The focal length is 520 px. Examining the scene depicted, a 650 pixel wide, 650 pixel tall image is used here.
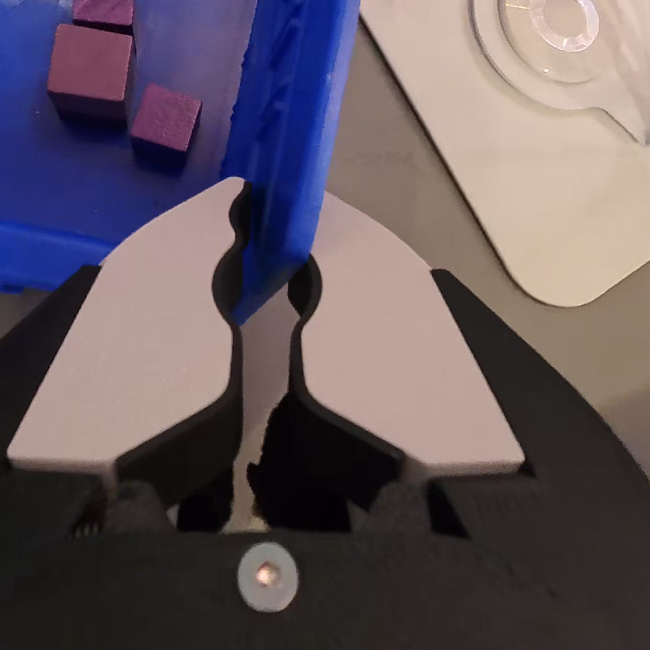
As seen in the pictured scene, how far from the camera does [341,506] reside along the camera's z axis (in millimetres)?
205

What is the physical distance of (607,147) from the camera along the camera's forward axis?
23.9cm

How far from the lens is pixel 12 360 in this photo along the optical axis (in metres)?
0.07

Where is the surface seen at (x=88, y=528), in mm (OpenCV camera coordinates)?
(-28, 23, 64)

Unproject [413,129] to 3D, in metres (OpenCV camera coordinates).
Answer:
(0.038, -0.085, 0.214)

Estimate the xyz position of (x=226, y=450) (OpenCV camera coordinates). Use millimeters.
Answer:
(-15, 17, 79)

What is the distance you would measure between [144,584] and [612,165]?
0.842 ft

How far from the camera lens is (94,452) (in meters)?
0.07

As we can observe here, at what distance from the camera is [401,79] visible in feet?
0.68

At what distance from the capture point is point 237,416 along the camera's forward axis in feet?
0.25

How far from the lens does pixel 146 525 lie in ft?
0.20

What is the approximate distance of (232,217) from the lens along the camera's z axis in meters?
0.11

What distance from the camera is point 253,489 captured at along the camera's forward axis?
19.8 centimetres
